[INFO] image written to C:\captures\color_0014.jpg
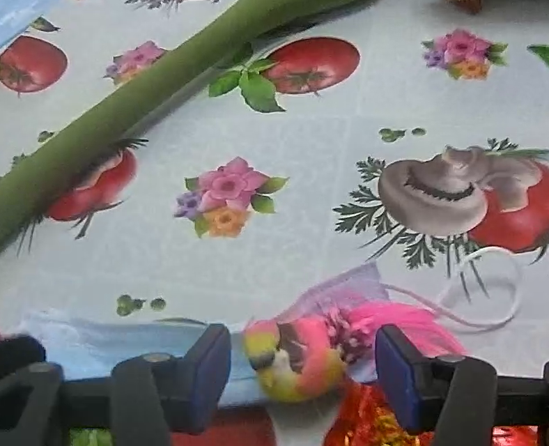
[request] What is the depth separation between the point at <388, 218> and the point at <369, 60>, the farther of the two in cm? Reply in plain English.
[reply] by 8.2 cm
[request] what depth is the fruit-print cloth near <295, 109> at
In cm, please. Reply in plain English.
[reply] Roughly 32.2 cm.
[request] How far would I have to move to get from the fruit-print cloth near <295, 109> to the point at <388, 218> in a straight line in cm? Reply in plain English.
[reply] About 10.6 cm apart.
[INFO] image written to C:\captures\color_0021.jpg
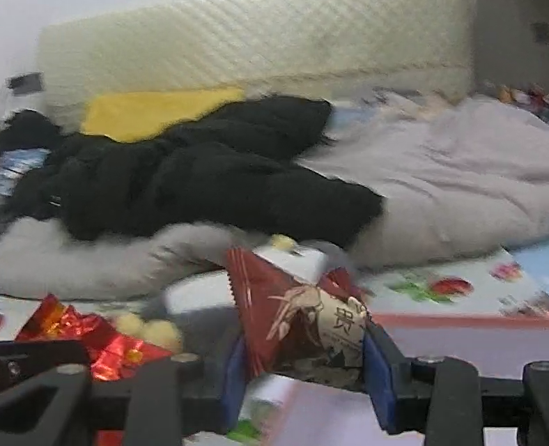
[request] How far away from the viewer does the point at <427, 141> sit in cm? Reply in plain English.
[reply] Maybe 116.9 cm.
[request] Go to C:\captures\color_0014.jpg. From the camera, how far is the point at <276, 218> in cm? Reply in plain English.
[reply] The camera is 27.0 cm from the point at <276, 218>.
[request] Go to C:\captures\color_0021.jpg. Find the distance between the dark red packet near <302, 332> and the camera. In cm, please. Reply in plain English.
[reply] About 14.7 cm.
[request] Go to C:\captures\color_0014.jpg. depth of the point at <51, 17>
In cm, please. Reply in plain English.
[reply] That's 44.5 cm.
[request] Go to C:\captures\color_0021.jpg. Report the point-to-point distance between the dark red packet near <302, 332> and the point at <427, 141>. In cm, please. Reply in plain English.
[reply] Approximately 110.4 cm.
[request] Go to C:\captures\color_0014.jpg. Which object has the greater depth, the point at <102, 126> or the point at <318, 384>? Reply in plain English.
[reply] The point at <102, 126> is further away.
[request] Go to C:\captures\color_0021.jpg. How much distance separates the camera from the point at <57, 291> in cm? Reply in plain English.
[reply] Around 84.4 cm.
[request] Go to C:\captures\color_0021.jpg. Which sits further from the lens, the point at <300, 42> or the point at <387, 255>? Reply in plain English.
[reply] That would be the point at <300, 42>.
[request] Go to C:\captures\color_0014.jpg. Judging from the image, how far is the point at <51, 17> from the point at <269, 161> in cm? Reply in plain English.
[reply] That's roughly 31.0 cm.
